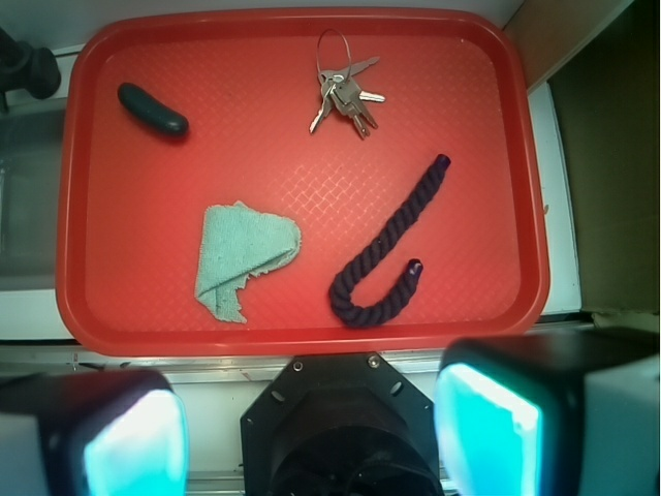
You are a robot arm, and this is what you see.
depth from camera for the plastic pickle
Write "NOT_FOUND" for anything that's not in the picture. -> Approx. 27.3 cm.
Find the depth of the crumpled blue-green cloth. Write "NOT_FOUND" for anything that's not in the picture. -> Approx. 27.2 cm.
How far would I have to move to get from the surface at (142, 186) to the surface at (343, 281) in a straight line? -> Approx. 18.8 cm.
